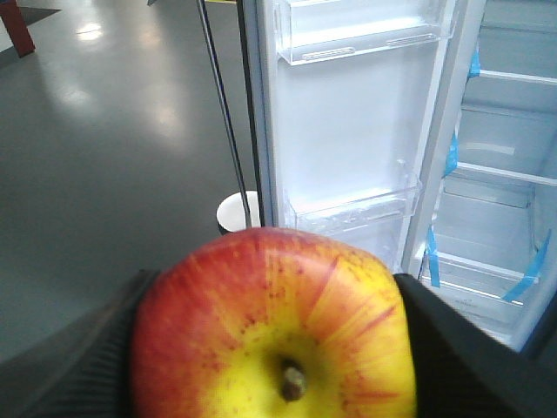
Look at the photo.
Measured from the camera, point (375, 15) is 69 cm away.
Between point (368, 266) and point (398, 87), the one lying at greater depth is point (398, 87).
Of point (376, 112) and point (110, 210), the one sitting further away is point (110, 210).
Relative to the camera, point (138, 230) sits at a depth of 194 cm.
The Euclidean distance from point (398, 87) to point (368, 266) measures 76 cm.
The image puts point (235, 400) at a depth of 9 cm.
